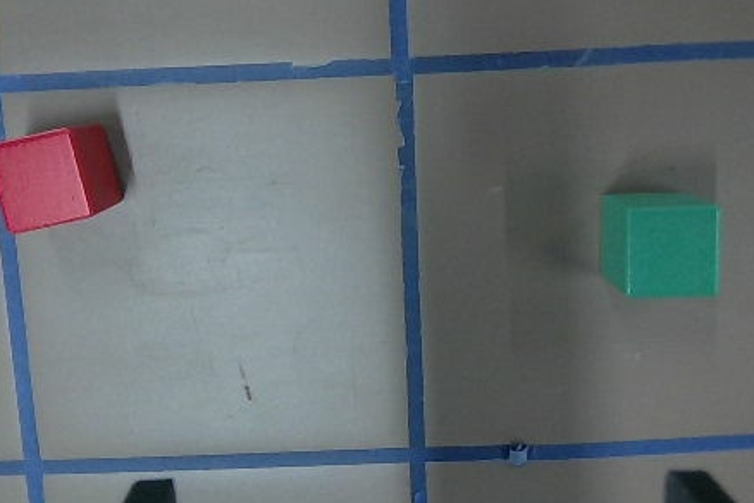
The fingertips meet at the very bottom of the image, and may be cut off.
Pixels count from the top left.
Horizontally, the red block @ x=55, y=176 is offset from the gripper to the left.
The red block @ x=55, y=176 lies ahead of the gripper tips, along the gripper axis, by 264 millimetres.
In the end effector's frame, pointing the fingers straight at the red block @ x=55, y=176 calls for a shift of 170 millimetres left and 43 millimetres up.
